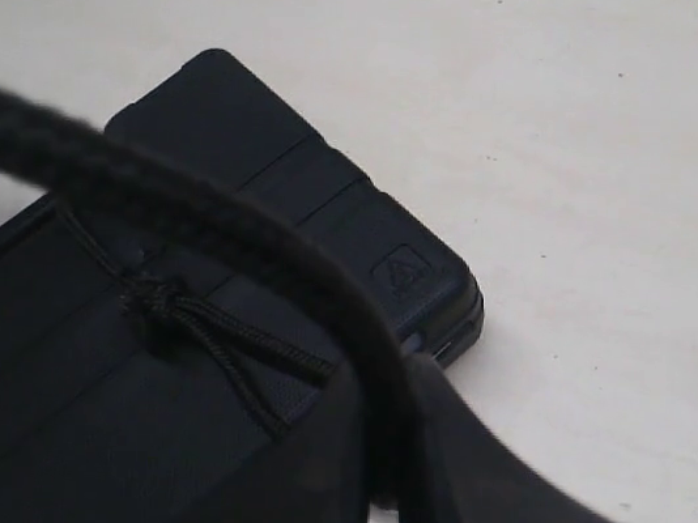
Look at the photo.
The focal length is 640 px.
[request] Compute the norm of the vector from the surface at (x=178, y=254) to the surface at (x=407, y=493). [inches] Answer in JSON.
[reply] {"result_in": 8.6}
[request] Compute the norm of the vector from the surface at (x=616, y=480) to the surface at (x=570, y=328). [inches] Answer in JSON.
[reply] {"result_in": 2.7}
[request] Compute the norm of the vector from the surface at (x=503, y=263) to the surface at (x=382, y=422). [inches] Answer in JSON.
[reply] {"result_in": 9.3}
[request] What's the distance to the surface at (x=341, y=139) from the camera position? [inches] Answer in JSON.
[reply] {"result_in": 15.5}
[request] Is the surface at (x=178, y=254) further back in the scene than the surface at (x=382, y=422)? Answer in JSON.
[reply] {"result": true}
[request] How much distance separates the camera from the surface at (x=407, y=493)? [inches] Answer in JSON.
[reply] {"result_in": 3.9}
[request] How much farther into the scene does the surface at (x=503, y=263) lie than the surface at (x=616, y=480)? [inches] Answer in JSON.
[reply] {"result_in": 2.5}
